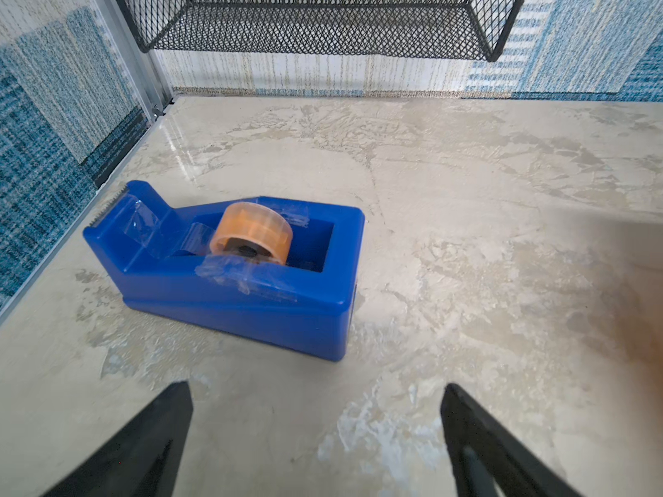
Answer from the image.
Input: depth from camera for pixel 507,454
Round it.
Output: Somewhere near 7 centimeters.
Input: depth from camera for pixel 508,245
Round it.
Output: Somewhere near 22 centimeters.
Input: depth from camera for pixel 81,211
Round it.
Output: Somewhere near 31 centimeters.
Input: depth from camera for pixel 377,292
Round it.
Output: Somewhere near 20 centimeters.
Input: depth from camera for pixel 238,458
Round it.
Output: Somewhere near 14 centimeters.
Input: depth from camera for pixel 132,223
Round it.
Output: Somewhere near 15 centimeters.
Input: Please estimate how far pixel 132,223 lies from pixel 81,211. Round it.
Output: roughly 24 centimeters
